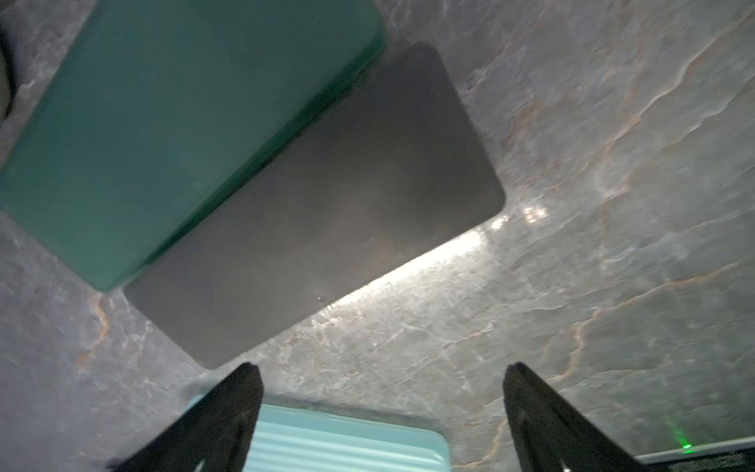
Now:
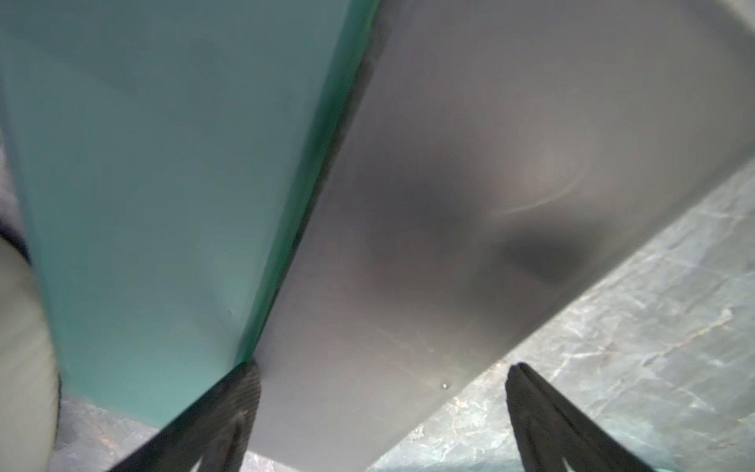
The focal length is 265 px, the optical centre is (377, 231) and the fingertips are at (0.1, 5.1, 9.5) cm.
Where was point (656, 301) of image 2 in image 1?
[459, 304]
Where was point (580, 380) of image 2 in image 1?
[406, 347]
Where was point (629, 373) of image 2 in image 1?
[434, 351]
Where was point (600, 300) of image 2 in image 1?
[431, 292]
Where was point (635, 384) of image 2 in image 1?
[436, 360]
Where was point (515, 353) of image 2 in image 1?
[373, 312]
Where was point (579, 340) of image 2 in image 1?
[413, 316]
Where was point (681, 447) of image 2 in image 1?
[451, 419]
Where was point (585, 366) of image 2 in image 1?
[411, 337]
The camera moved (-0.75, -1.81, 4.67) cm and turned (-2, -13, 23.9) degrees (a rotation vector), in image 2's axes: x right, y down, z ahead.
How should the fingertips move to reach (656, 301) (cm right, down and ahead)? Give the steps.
Match in image 1: (459, 304)
Lens distortion: small
Corrected for the turn = (459, 304) rotated by (2, 13, -23.9) degrees = (553, 245)
Parallax in x = 553 - 656 = -103 px
Pixels from centre = 553 - 377 = 176 px
Depth = (focal length * move right - pixels from centre * move ahead) / parallax = (265 * (-0.75) - 176 * 4.67) / (-103) = (-198.75 - 821.92) / (-103) = -1020.67 / (-103) = 9.9 cm
Right of the camera = (x - centre x) * depth / focal length = (656 - 377) * 9.9 / 265 = 10.4 cm
Down from the camera = (y - centre y) * depth / focal length = (301 - 231) * 9.9 / 265 = 2.6 cm
From the fingertips = (right, down, depth) - fingertips = (10.4, 2.6, 9.9) - (0.1, 5.1, 9.5) = (10.3, -2.5, 0.4) cm
If I closed now, would that point be between the fingertips? no
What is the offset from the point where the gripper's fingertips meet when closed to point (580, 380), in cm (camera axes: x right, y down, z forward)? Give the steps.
Match in image 1: (406, 347)
Lens distortion: small
Corrected for the turn = (406, 347) rotated by (2, 13, -23.9) degrees = (513, 309)
Parallax in y = 309 - 380 = -71 px
Pixels from centre = 309 - 231 = 78 px
Depth = (focal length * move down - pixels from centre * move ahead) / parallax = (265 * (-1.81) - 78 * 4.67) / (-71) = (-479.65 - 364.26) / (-71) = -843.91 / (-71) = 11.9 cm
Right of the camera ≈ 9.1 cm
Down from the camera ≈ 6.3 cm
From the fingertips = (right, down, depth) - fingertips = (9.1, 6.3, 11.9) - (0.1, 5.1, 9.5) = (9.0, 1.2, 2.4) cm
If I closed now, would that point be between the fingertips? no
